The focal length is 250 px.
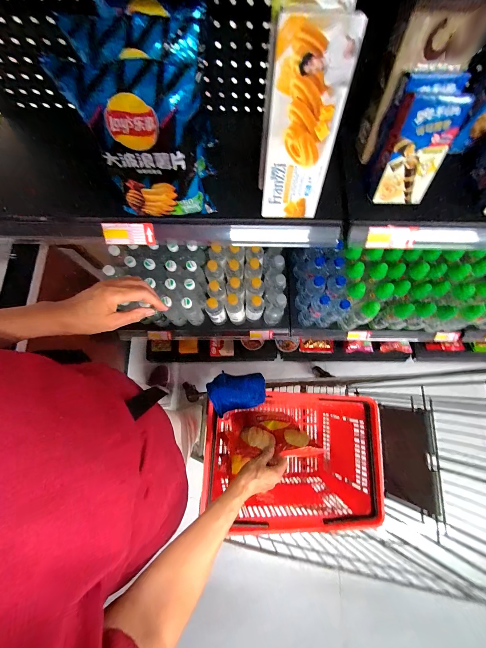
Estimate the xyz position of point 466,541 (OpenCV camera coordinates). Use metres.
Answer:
(0.511, 0.499, 0.578)

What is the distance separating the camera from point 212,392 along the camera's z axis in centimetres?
66.9

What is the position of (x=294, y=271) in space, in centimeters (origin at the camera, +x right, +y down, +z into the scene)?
(19.9, -20.5, 98.4)

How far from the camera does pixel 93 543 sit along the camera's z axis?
0.218 m

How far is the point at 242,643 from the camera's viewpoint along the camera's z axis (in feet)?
3.893

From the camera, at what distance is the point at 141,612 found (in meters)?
0.306

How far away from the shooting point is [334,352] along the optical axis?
1.352 meters

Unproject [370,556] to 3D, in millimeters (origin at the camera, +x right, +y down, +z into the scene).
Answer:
(314, 573, 622)

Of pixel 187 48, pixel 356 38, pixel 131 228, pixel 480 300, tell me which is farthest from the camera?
pixel 480 300

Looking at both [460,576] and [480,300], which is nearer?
[460,576]

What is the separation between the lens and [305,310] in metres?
0.968

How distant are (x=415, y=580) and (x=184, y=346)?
3.617 feet

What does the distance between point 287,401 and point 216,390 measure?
368mm

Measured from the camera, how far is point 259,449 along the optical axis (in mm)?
588

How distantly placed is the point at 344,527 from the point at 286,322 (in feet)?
2.115

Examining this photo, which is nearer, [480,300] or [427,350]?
[480,300]

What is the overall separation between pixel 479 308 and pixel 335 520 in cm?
77.9

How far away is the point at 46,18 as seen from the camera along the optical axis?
15.22 inches

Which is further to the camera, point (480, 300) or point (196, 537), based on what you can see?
point (480, 300)

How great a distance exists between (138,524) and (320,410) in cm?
75.6

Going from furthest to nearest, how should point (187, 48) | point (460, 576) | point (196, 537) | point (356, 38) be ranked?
point (460, 576) > point (196, 537) > point (187, 48) > point (356, 38)

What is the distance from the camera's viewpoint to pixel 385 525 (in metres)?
0.736

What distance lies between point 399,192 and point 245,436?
605 mm
